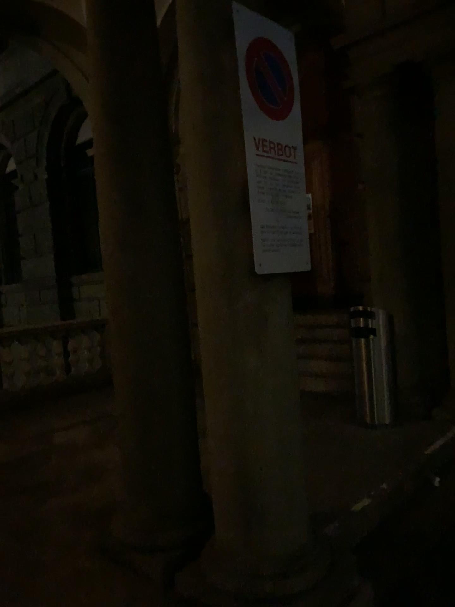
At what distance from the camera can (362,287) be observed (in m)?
4.76

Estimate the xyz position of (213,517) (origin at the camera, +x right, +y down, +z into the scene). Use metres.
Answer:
(-0.06, 0.94, 2.16)

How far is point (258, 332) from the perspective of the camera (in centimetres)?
201

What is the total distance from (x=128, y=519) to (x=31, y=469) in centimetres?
165

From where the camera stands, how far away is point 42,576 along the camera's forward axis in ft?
7.91

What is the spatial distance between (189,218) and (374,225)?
3.05 metres

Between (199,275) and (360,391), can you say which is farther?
(360,391)

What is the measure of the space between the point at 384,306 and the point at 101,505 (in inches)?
120

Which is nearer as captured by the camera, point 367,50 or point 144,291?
point 144,291

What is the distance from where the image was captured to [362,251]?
4.77 metres

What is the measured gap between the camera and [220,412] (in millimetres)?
2059

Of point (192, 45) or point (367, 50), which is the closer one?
point (192, 45)

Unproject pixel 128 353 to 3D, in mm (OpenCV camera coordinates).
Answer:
(-486, 279, 2482)

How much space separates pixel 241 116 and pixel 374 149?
10.1 feet

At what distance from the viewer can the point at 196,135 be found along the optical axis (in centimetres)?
204

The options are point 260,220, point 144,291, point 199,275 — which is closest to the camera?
point 260,220

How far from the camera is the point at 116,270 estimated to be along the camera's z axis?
2.49 m

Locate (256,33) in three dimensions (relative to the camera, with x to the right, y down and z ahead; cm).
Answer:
(12, -105, 201)

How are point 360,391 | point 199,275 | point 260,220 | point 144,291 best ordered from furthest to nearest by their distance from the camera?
1. point 360,391
2. point 144,291
3. point 199,275
4. point 260,220

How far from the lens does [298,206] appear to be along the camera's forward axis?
2125 mm

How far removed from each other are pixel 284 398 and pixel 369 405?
100 inches

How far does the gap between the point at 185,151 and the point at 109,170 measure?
557 millimetres

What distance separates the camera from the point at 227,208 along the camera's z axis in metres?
2.00
